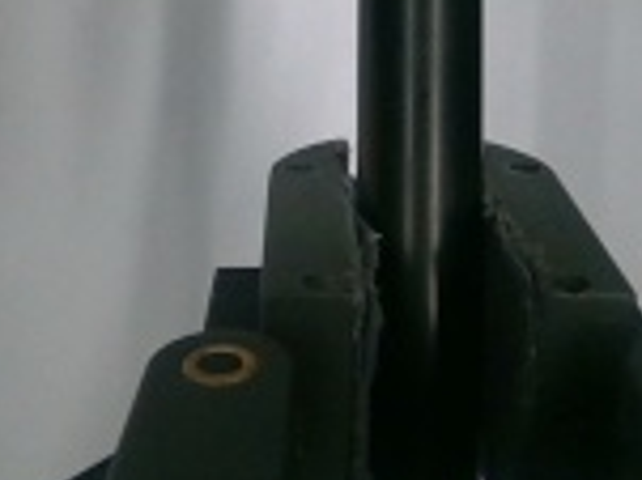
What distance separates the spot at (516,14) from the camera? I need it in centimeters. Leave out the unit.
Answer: 17.6
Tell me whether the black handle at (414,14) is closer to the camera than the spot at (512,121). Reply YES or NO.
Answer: YES
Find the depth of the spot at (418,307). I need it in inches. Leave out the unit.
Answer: 3.4
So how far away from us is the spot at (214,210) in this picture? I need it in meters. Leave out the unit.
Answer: 0.172
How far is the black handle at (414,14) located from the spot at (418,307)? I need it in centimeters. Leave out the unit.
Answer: 2.7
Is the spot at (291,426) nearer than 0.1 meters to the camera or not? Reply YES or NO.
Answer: YES
